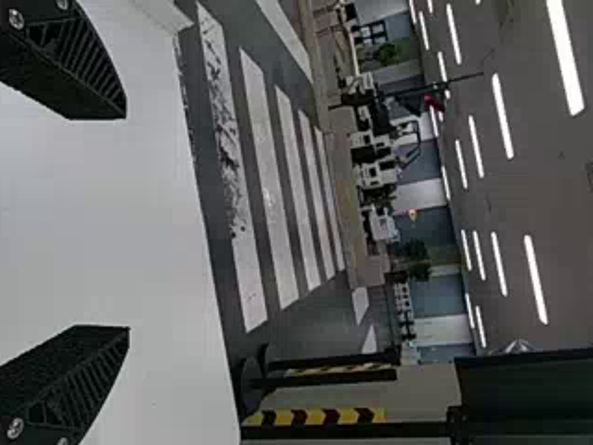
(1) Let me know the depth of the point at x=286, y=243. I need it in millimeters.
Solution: 3715 mm
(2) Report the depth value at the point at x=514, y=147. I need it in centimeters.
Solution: 582.9 cm
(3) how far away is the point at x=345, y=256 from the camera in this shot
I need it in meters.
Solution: 6.769 m
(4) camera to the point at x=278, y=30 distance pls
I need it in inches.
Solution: 193.2 in
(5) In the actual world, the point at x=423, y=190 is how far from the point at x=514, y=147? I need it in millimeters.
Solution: 9022 mm
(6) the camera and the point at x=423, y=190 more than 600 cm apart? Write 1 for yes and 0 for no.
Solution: 1
